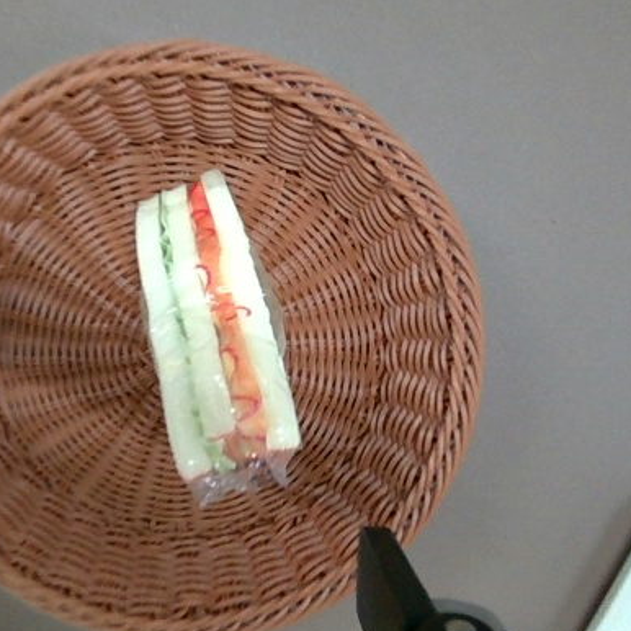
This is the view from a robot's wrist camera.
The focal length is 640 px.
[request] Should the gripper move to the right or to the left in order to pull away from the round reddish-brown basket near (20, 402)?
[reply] right
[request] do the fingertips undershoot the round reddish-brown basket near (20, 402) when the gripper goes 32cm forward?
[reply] no
